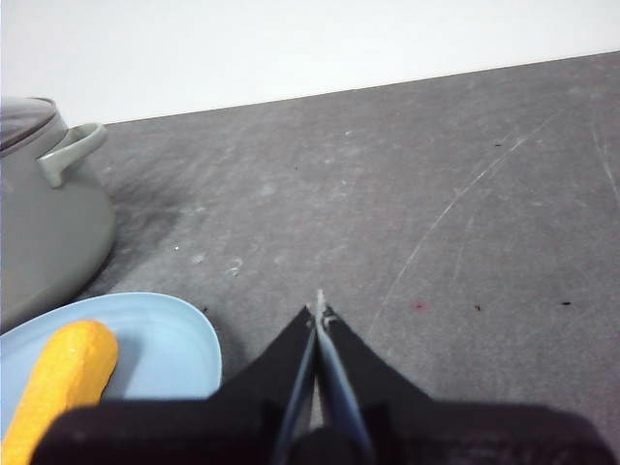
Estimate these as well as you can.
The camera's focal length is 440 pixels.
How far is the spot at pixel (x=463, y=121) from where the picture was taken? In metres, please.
It's about 0.533 m away.
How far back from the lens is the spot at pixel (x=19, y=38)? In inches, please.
It's 29.7 in away.
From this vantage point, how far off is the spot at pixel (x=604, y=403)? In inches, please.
I'd say 8.5 in.
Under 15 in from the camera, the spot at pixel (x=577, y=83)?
no
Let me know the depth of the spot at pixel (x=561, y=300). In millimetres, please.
Its depth is about 274 mm.
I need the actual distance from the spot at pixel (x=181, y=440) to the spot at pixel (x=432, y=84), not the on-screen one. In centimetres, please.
About 70.0 cm.
